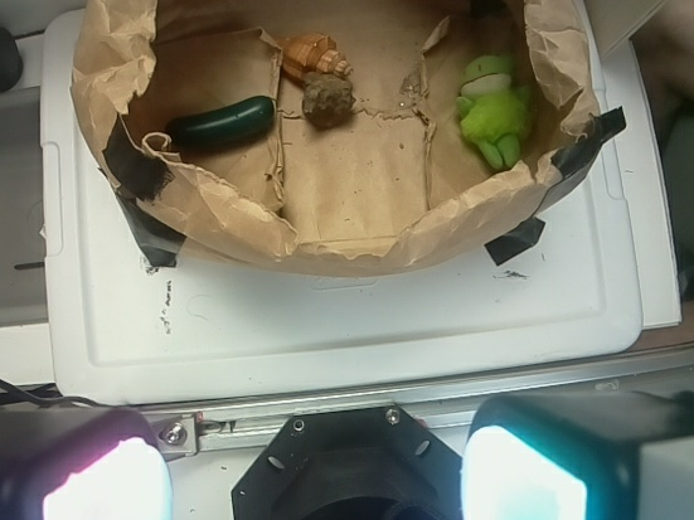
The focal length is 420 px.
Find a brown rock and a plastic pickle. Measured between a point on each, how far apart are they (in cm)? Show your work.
Brown rock: pixel (326, 100), depth ≈ 26.4 cm
Plastic pickle: pixel (222, 121), depth ≈ 26.9 cm
Difference across the image ≈ 6.9 cm
Depth difference = 26.9 - 26.4 = 0.5 cm
Distance = √(difference across the image² + depth difference²) = √(6.9² + 0.5²) = 6.9 cm
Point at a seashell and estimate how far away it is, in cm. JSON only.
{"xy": [314, 56], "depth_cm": 26.7}
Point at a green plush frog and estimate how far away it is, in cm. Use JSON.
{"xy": [494, 107], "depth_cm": 25.9}
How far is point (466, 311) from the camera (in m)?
0.281
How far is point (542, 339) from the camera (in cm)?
27.8
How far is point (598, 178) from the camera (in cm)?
28.4
